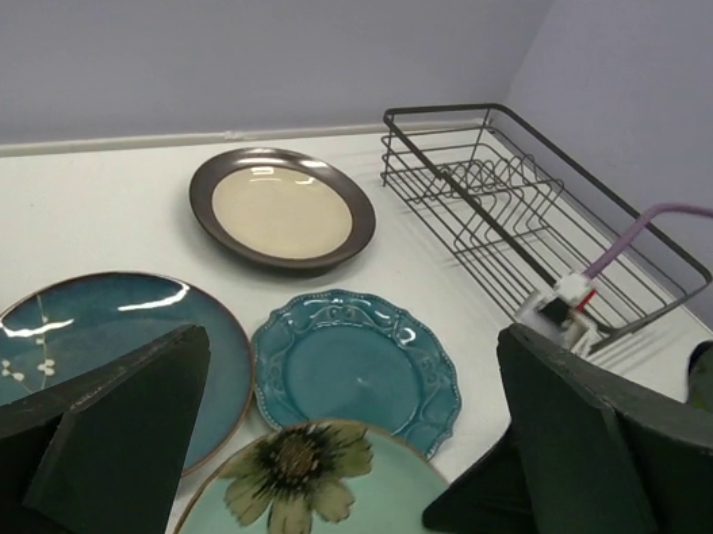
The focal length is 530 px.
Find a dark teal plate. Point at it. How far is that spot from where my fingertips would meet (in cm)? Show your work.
Where the fingertips would meet: pixel (352, 327), depth ~ 14.9 cm
Dark teal plate: pixel (340, 353), depth ~ 52.2 cm
Ahead = object depth - fingertip depth = 52.2 - 14.9 = 37.3 cm
Right of the fingertips ~ -2.6 cm
Down from the fingertips ~ 6.6 cm
Distance = sqrt(ahead**2 + right**2 + down**2) = sqrt(37.3**2 + (-2.6)**2 + 6.6**2) = 38.0 cm
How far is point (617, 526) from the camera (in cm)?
7.8
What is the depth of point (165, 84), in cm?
67.0
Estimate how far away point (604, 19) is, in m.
0.847
